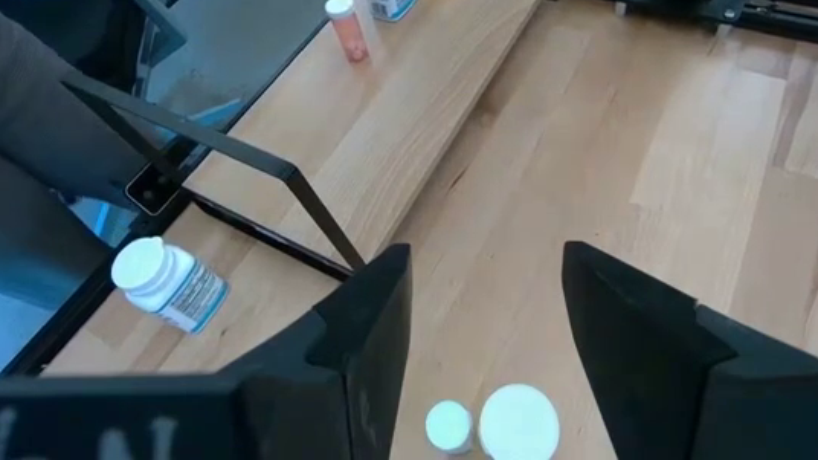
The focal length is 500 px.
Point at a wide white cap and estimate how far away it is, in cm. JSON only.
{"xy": [138, 263], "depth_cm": 35.2}
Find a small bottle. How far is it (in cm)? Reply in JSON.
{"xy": [171, 286], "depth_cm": 36.3}
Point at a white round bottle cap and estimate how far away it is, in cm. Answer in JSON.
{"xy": [518, 419], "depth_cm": 28.0}
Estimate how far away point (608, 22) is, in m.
0.547
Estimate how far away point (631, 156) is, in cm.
44.7
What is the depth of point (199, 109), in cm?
179.4
